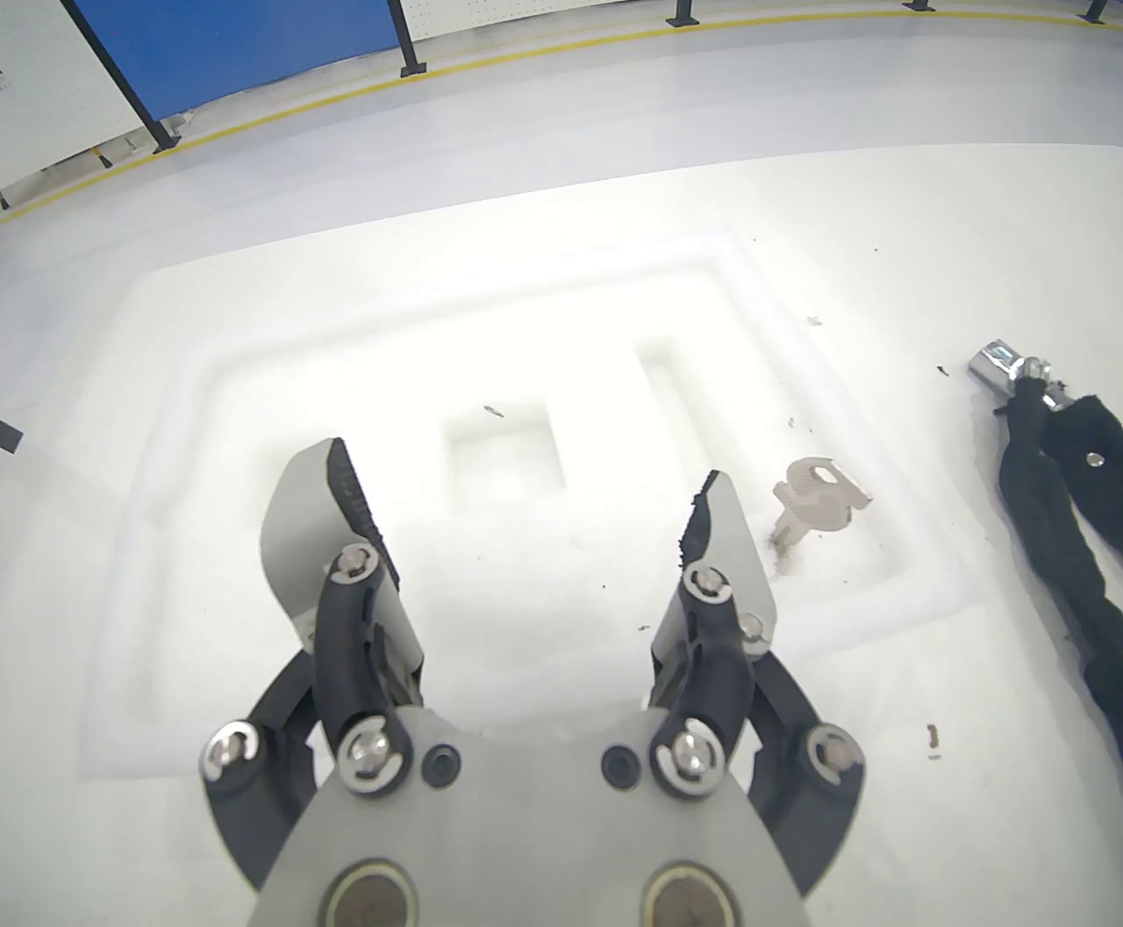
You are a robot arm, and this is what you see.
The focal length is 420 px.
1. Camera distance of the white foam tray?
180 millimeters.
